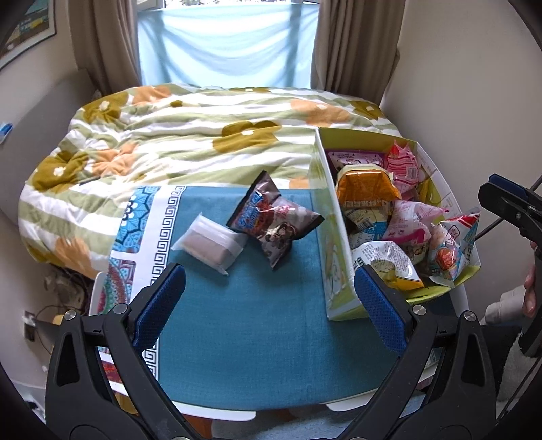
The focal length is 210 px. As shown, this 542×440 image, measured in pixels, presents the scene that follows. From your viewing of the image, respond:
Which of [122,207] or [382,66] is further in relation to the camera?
[382,66]

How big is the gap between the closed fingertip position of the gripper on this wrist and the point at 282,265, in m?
0.20

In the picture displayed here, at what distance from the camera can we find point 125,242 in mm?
314

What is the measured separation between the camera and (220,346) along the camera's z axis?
0.24 metres

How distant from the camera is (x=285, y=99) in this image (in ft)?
3.03

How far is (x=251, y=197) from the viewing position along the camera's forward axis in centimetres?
30.9

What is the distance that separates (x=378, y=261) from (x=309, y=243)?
0.469 ft

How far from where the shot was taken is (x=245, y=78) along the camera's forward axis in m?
1.20

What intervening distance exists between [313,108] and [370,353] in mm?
931

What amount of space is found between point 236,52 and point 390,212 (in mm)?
1326

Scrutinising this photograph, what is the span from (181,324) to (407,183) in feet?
1.41

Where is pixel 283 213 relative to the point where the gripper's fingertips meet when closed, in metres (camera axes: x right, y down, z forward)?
(0.017, -0.027, 0.156)

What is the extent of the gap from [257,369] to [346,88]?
1457mm

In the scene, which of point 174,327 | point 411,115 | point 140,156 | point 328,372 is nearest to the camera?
point 328,372

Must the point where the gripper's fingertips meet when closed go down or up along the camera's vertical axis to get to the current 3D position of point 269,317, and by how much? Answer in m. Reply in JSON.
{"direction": "down", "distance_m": 0.123}

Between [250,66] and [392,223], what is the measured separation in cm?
132.8

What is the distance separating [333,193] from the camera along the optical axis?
249 mm

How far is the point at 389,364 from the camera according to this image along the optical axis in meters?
0.21

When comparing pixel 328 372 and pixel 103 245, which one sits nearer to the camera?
pixel 328 372

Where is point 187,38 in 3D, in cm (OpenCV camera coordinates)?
(-52.8, -107.0, 90.9)

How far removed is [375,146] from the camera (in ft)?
1.18

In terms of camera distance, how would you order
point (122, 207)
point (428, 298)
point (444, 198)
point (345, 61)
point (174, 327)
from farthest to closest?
point (345, 61) > point (122, 207) > point (444, 198) > point (174, 327) > point (428, 298)

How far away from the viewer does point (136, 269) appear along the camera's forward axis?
28.9 centimetres

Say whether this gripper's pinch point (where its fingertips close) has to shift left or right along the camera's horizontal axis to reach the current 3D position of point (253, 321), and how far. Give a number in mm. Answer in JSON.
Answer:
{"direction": "left", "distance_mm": 25}

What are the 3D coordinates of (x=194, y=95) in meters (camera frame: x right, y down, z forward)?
(-0.394, -0.580, 0.917)

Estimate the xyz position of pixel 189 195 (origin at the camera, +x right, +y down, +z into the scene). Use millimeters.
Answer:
(-162, -24, 390)
